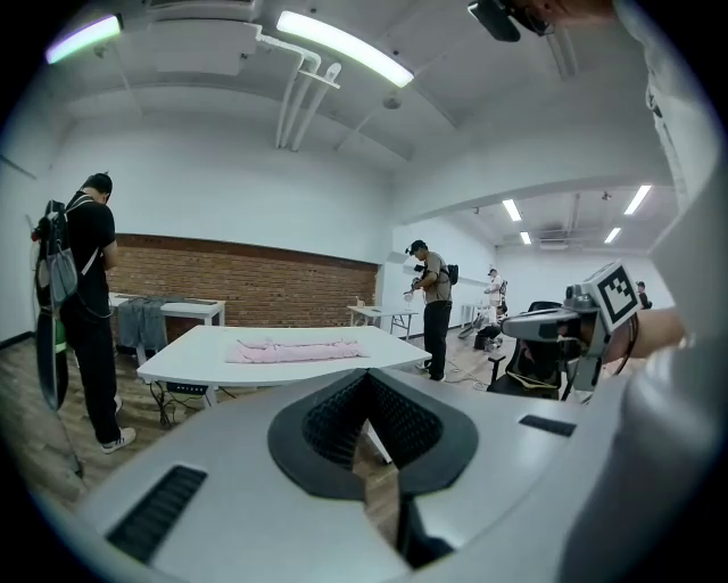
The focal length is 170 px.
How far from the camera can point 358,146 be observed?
2094 millimetres

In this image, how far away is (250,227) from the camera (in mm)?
1674

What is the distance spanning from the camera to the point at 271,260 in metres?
1.94

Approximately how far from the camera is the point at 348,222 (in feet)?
7.62

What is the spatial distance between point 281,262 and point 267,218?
0.56 metres

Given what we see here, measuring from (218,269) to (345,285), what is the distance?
1.66m

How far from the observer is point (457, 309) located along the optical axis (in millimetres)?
3681

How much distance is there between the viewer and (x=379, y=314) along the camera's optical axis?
6.212 ft

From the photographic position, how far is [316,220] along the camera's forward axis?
2084 mm

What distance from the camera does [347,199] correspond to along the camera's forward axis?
2.29 m

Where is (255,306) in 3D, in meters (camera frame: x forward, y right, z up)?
(1.858, -1.298, -0.243)

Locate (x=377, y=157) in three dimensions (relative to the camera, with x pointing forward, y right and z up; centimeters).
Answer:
(232.5, 22.8, 205.3)

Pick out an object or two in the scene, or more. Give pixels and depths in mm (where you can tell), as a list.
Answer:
- brick wall (226, 279): 1664 mm
- standing person (436, 302): 1816 mm
- white tabletop (206, 349)

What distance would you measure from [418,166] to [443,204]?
819 mm

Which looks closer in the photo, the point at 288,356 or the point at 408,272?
the point at 288,356

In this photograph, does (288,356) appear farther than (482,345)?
No

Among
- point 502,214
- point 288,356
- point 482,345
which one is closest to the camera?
point 288,356

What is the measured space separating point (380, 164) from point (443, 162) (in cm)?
113.3
